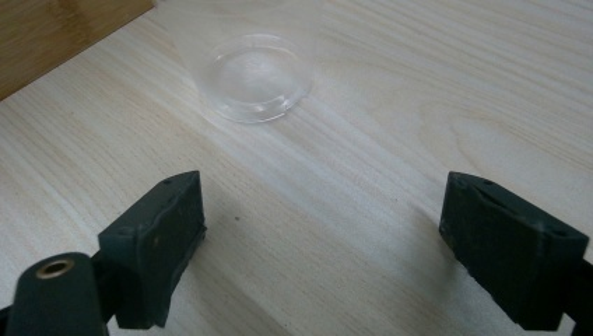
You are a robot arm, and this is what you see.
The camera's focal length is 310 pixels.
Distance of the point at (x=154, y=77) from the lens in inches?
5.4in
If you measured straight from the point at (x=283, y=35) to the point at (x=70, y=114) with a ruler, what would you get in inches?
3.8in
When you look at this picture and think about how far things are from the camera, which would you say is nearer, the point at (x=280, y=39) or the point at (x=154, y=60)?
the point at (x=280, y=39)
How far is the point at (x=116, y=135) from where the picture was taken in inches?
4.8in
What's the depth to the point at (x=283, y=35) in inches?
3.9in
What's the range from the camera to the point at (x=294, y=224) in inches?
4.1in
